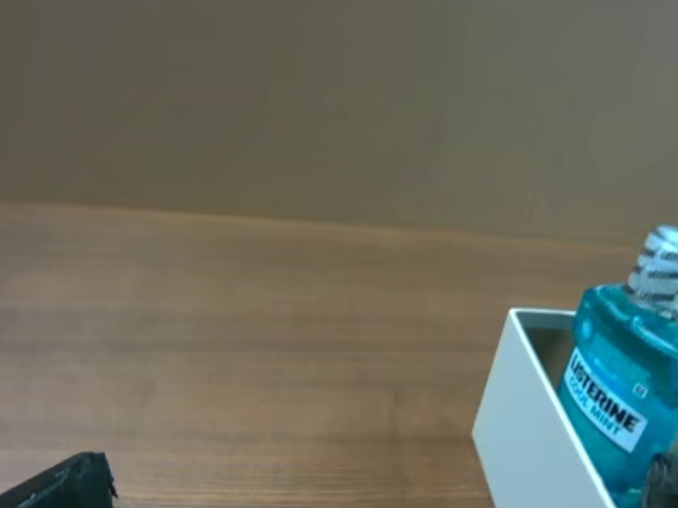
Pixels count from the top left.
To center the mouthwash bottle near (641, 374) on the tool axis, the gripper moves 12.1 centimeters right and 7.6 centimeters down.
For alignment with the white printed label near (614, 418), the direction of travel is right.
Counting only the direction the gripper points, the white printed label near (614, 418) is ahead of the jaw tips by 14.4 centimeters.
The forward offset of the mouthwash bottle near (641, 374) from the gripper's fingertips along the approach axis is 13.8 centimeters.
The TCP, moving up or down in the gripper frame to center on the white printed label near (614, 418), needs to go 10.6 centimeters down.
